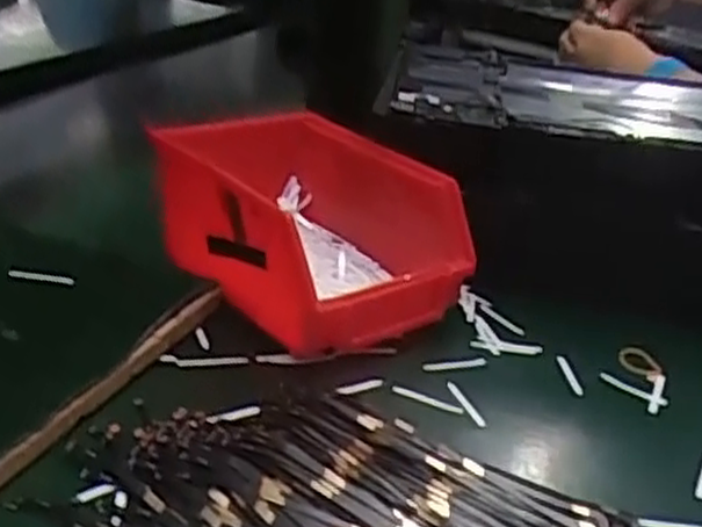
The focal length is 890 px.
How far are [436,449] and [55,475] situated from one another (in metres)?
0.15

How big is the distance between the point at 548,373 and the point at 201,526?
21.1 centimetres

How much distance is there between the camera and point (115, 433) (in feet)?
1.11

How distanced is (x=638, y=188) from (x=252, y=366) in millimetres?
218

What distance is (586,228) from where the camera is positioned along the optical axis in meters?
0.48

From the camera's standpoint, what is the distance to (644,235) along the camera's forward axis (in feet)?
1.55

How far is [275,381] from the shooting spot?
1.283 ft

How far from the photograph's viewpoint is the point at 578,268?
0.49 metres

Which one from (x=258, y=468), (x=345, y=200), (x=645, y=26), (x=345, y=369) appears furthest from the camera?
(x=645, y=26)

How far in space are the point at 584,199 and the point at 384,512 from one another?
0.23 meters

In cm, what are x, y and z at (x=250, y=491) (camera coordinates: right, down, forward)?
(-3.5, 8.0, 31.1)

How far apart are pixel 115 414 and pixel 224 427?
0.145 ft

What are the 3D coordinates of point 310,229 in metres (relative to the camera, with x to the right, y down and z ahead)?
(-0.023, -0.020, 0.510)

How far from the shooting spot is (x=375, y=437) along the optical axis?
1.180 feet

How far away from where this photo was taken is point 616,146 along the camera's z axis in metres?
0.46

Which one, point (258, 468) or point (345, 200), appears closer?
point (258, 468)

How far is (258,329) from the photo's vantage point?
0.42 metres

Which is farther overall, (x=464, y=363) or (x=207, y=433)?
(x=464, y=363)

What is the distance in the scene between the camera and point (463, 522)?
32.0cm

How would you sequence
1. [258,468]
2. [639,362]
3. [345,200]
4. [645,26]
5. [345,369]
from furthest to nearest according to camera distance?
1. [645,26]
2. [345,200]
3. [639,362]
4. [345,369]
5. [258,468]

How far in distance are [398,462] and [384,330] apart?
3.07 inches

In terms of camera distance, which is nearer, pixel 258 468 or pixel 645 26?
pixel 258 468

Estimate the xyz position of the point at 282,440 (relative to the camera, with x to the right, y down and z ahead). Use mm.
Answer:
(-26, 68, 339)
